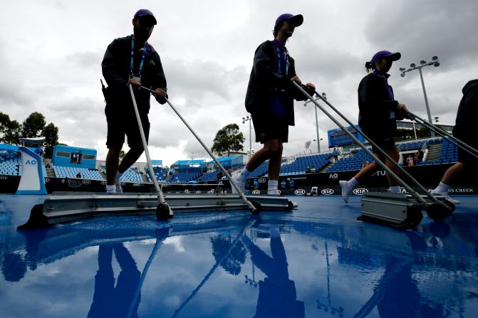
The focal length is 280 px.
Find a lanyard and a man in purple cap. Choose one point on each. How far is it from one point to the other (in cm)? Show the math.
Lanyard: pixel (133, 56), depth ≈ 271.8 cm
Man in purple cap: pixel (118, 96), depth ≈ 266.8 cm
Gap across the image ≈ 41.9 cm
Depth gap = 271.8 - 266.8 = 5.0 cm
Total distance = √(gap across the image² + depth gap²) = √(41.9² + 5.0²) = 42.2 cm
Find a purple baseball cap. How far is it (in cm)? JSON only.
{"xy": [291, 19], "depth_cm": 294.7}
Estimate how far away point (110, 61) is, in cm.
261.8
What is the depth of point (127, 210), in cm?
225.6
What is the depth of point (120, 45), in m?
2.672
